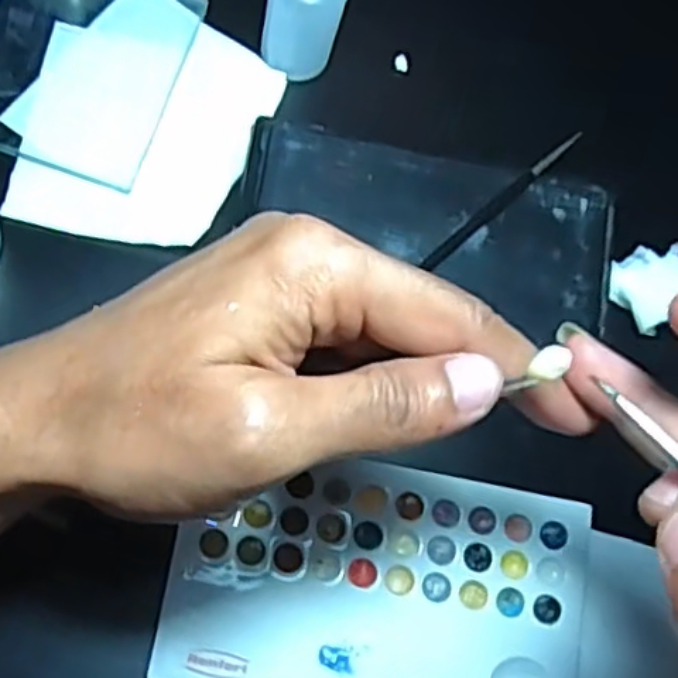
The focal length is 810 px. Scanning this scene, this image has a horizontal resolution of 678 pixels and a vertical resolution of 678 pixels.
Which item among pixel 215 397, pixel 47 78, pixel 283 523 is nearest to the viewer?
pixel 215 397

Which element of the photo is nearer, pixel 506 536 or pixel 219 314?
pixel 219 314

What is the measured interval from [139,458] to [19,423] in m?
0.033

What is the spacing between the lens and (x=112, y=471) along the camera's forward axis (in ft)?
0.590

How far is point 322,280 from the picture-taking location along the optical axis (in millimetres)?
194

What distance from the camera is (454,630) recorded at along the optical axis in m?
0.291

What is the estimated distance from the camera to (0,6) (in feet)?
1.133

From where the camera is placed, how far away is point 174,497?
0.594 feet

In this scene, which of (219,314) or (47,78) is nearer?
(219,314)

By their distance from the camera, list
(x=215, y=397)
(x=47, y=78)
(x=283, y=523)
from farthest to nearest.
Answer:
(x=47, y=78) → (x=283, y=523) → (x=215, y=397)

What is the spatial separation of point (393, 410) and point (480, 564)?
13.5 cm

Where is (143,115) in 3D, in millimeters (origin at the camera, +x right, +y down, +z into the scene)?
(-85, -93, 347)

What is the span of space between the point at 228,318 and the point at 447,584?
0.523ft

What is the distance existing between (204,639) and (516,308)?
17.8 cm

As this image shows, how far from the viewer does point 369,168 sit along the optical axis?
1.139 feet

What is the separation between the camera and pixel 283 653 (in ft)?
0.898

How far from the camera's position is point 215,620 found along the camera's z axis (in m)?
0.274

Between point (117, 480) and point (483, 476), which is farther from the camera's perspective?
point (483, 476)

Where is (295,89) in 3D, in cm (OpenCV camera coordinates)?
(-2.2, -10.7, 37.1)

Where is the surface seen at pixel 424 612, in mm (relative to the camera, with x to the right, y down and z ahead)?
(29, 100, 291)

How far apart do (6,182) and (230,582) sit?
183mm

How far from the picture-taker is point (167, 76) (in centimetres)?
35.4

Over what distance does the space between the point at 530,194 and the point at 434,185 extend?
1.57 inches
